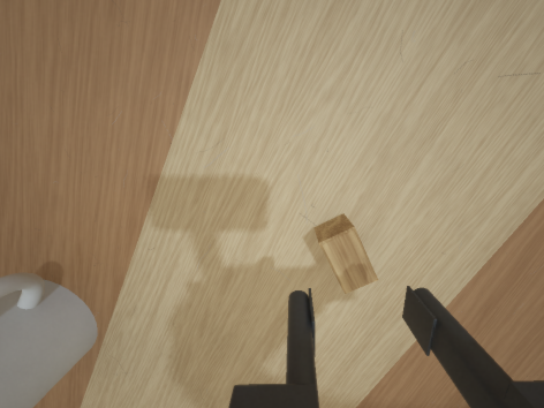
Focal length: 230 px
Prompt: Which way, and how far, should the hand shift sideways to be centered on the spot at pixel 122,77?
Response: Estimate: 12.2 cm left.

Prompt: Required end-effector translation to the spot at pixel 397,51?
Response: It's 2.9 cm right, 11.0 cm up and 6.8 cm forward.

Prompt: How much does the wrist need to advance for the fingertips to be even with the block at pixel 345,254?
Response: That'd be 3.9 cm.

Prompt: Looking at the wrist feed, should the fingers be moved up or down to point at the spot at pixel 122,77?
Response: Go up.

